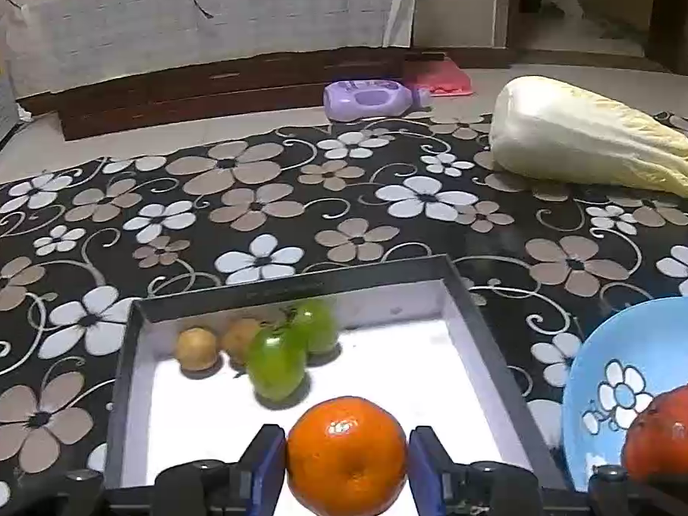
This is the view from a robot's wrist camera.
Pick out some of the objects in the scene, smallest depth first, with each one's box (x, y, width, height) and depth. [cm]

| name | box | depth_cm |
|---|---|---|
| green grape | [246, 328, 61, 73] | 26.9 |
| green grape | [288, 298, 51, 57] | 28.9 |
| purple plastic jug | [324, 80, 106, 42] | 159.7 |

